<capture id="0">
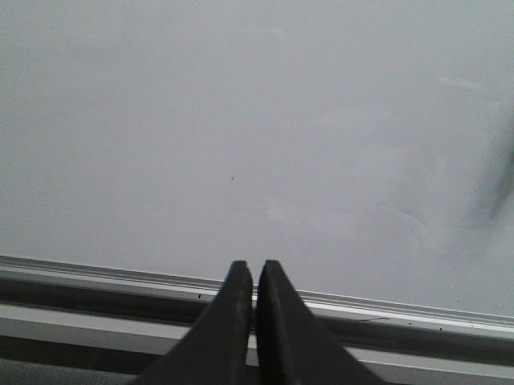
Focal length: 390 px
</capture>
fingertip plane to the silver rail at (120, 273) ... 16.2 centimetres
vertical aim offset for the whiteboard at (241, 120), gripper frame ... 1.4 centimetres up
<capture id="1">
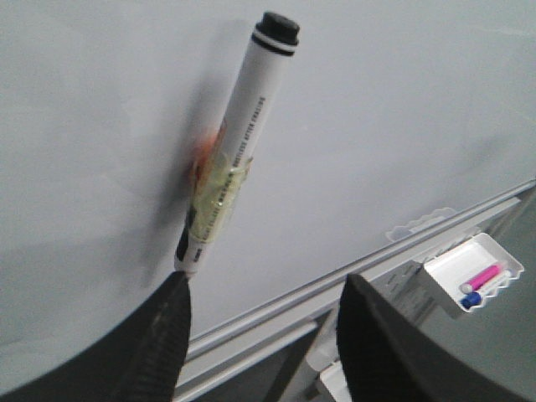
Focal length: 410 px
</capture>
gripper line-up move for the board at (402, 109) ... 8.2 centimetres right / 2.7 centimetres up
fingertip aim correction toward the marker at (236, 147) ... 1.1 centimetres left / 3.1 centimetres up
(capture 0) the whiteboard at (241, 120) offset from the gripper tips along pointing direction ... 16.3 centimetres
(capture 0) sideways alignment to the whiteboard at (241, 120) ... 0.8 centimetres left
